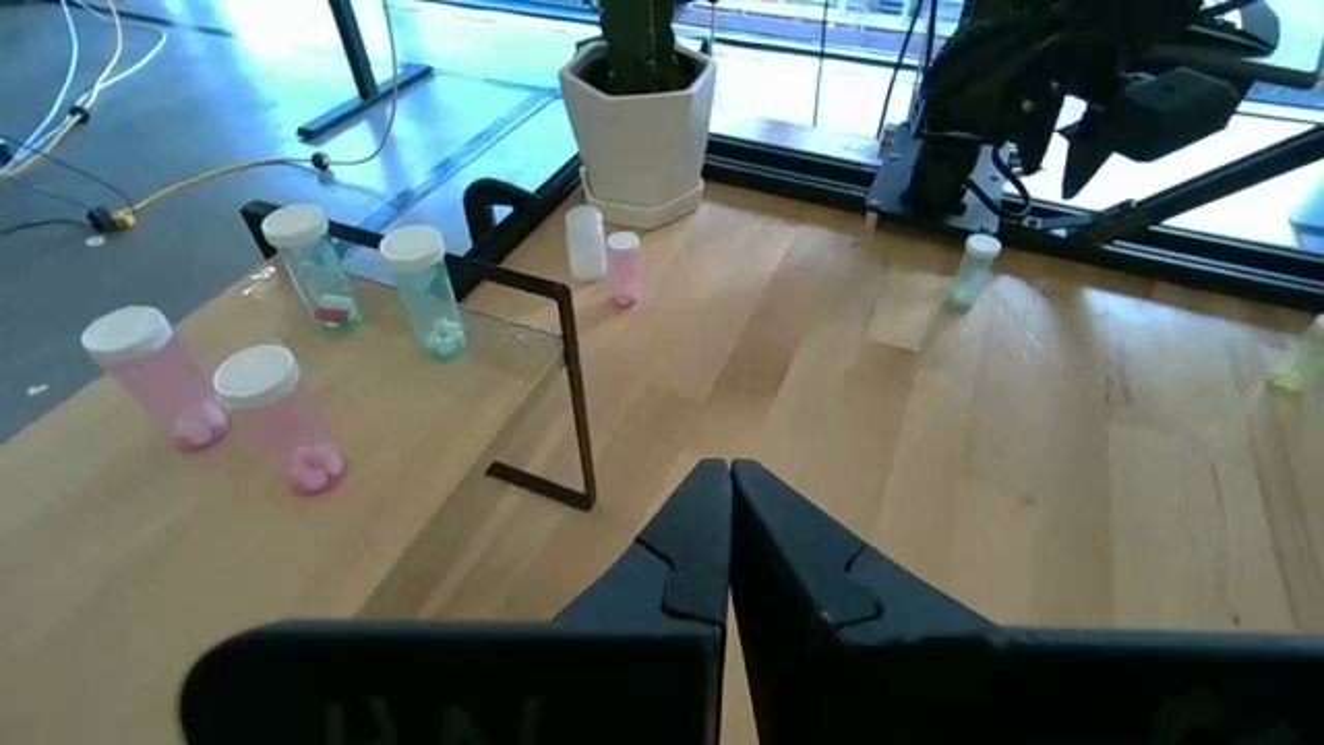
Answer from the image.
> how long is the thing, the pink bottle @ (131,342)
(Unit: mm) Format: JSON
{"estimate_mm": 65}
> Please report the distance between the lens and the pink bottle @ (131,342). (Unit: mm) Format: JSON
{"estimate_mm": 254}
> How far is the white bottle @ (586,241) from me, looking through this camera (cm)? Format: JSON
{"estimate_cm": 59.1}
